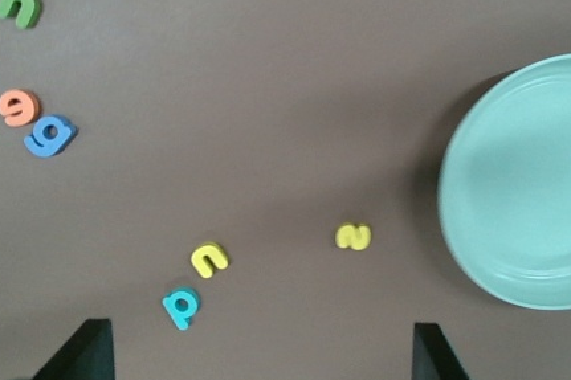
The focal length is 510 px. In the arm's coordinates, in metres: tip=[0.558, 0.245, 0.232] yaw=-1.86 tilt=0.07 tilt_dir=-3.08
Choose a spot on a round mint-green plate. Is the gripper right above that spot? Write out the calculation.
Round mint-green plate: pixel (570, 178)
Going straight down, the gripper lands at: (276, 171)
Gap right in the image ≈ 0.228 m
Gap up in the image ≈ -0.009 m
Image right, in the arm's axes = (cos(yaw), sin(yaw)) = (cos(-1.86), sin(-1.86)) = (-0.285, -0.958)
Image up, in the arm's axes = (-sin(yaw), cos(yaw)) = (0.958, -0.285)
Move = gap right × image right + gap up × image up = 0.228 × (-0.285, -0.958) + (-0.009) × (0.958, -0.285) = (-0.074, -0.216) m
New position = tip + move = (0.558, 0.245) + (-0.074, -0.216) = (0.484, 0.029) m
Distance to move = √((-0.074)² + (-0.216)²) = 0.228 m
Lined up (within 0.02 m)? 0.228 ≥ 0.02, so no
